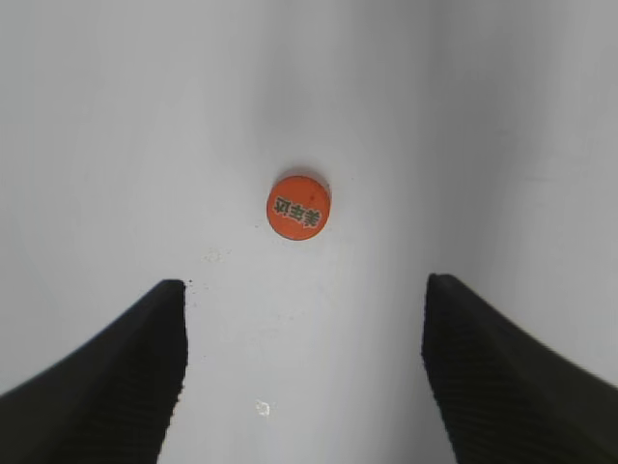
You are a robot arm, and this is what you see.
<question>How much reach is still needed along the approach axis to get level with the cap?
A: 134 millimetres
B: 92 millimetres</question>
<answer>B</answer>
